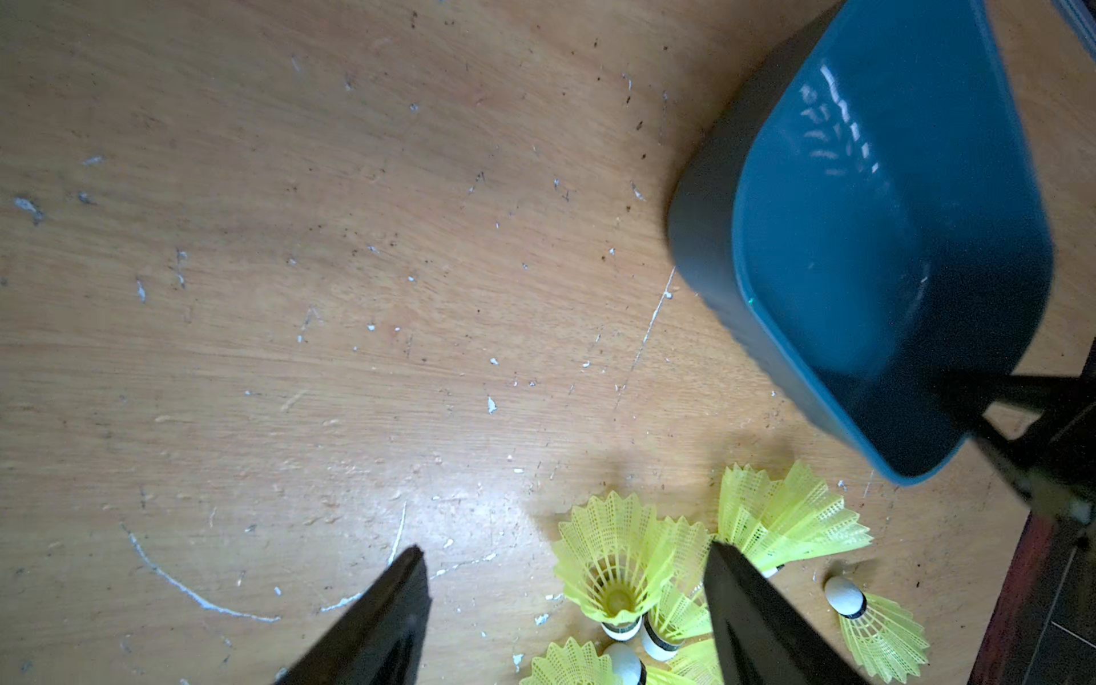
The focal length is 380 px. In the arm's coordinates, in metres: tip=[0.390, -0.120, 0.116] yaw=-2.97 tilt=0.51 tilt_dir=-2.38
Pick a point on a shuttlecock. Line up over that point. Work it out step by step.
Shuttlecock: pixel (881, 631)
Going straight down, the gripper lands at: (466, 413)
Gap right in the picture: about 0.340 m
Gap up in the picture: about -0.227 m
Picture right, in the arm's axes = (cos(yaw), sin(yaw)) = (cos(-2.97), sin(-2.97)) = (-0.985, -0.171)
Picture up, in the arm's axes = (-sin(yaw), cos(yaw)) = (0.171, -0.985)
Move = gap right * picture right + gap up * picture up = 0.340 * (-0.985, -0.171) + (-0.227) * (0.171, -0.985) = (-0.374, 0.165) m
New position = tip + move = (0.390, -0.120) + (-0.374, 0.165) = (0.016, 0.045) m
Length of the move = sqrt((-0.374)^2 + 0.165^2) = 0.409 m
Lined up before the move (within 0.02 m)? 0.409 >= 0.02, so no
